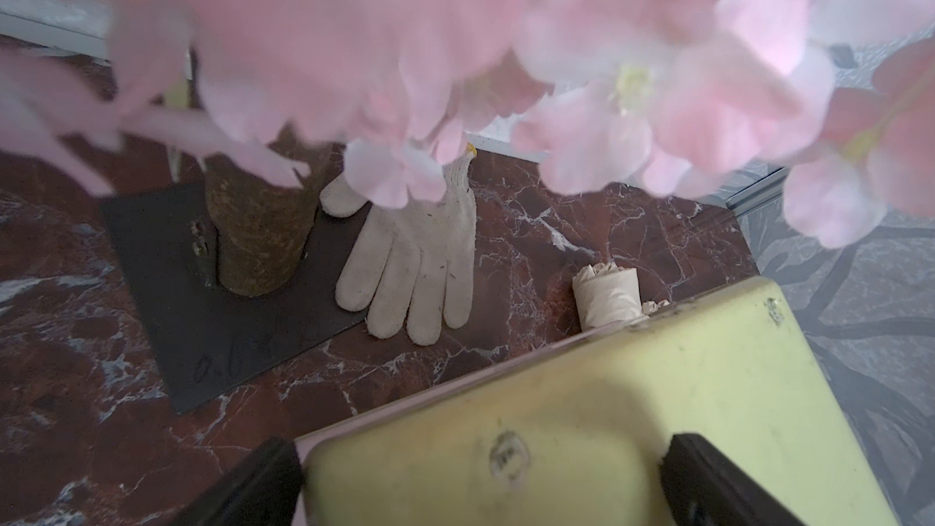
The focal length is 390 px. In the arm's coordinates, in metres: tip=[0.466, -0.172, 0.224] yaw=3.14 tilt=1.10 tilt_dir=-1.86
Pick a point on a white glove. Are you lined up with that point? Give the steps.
White glove: at (411, 259)
Spot straight below the gripper: (482, 456)
Gap right in the picture ≈ 0.040 m (measured parallel to the ground, though from here the point appears left of the landing spot)
Gap up in the picture ≈ 0.157 m
Picture right, in the arm's axes = (cos(yaw), sin(yaw)) = (cos(3.14), sin(3.14)) = (-1.000, 0.002)
Picture up, in the arm's axes = (-sin(yaw), cos(yaw)) = (-0.002, -1.000)
Move = gap right × picture right + gap up × picture up = 0.040 × (-1.000, 0.002) + 0.157 × (-0.002, -1.000) = (-0.040, -0.157) m
Target = tip + move = (0.466, -0.172) + (-0.040, -0.157) = (0.426, -0.329) m
Distance to move = √((-0.040)² + (-0.157)²) = 0.162 m
Lined up (within 0.02 m)? 0.162 ≥ 0.02, so no
